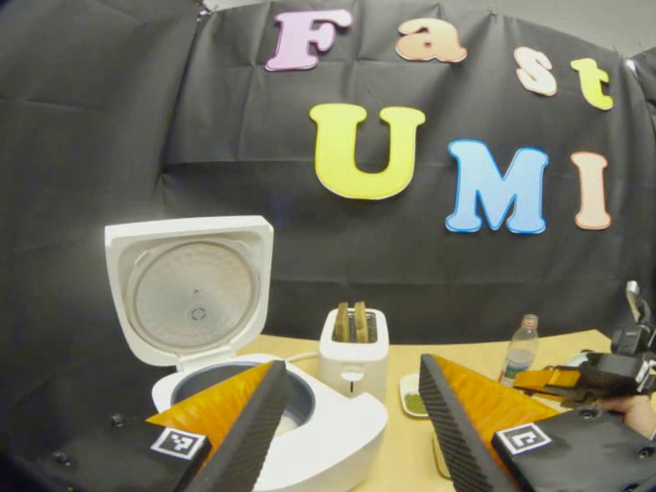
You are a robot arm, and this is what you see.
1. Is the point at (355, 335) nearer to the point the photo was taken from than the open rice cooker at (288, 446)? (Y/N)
N
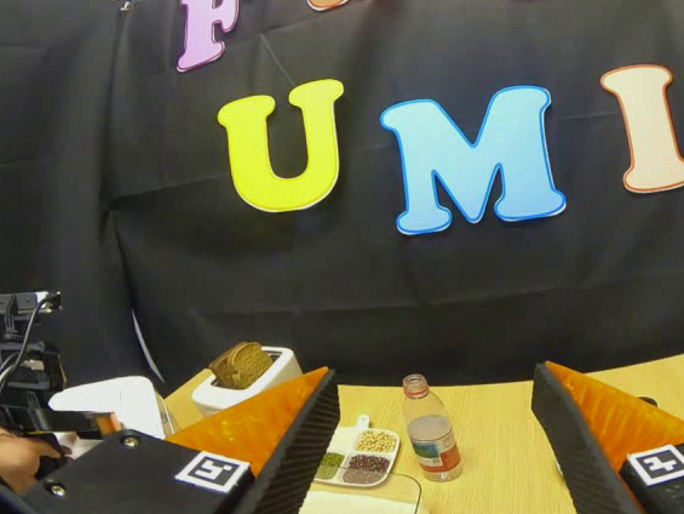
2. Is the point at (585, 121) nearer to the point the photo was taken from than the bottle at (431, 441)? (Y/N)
N
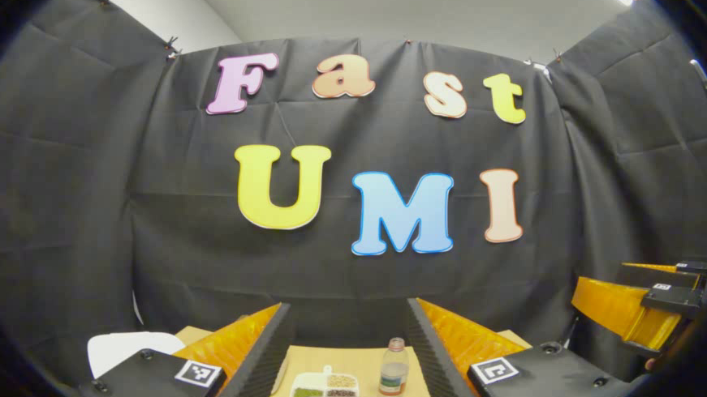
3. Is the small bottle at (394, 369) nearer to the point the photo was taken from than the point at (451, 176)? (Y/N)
Y
